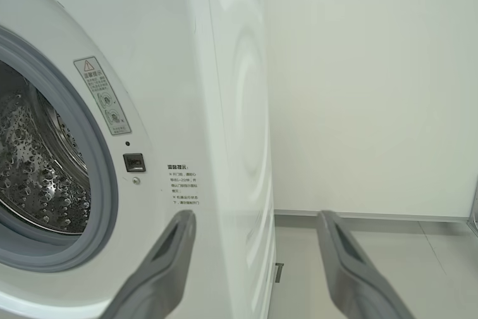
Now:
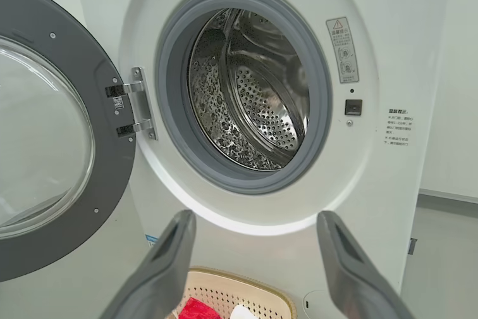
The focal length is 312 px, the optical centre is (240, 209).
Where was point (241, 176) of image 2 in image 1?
[45, 248]
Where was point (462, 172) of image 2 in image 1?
[313, 193]
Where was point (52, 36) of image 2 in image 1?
out of view
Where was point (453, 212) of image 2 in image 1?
[316, 229]
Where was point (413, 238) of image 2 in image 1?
[279, 263]
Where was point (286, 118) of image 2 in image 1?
hidden
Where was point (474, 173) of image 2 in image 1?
[324, 193]
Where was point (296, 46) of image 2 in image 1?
[44, 93]
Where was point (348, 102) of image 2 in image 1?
[127, 156]
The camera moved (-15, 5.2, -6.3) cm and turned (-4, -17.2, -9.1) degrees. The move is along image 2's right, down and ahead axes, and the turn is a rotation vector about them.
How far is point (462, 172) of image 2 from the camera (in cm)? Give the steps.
Match in image 1: (313, 193)
Lens distortion: too large to triangulate
Depth by eye ≈ 88.7 cm
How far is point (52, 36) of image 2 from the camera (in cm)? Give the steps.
Match in image 1: out of view, so can't triangulate
Depth by eye ≈ 45.4 cm
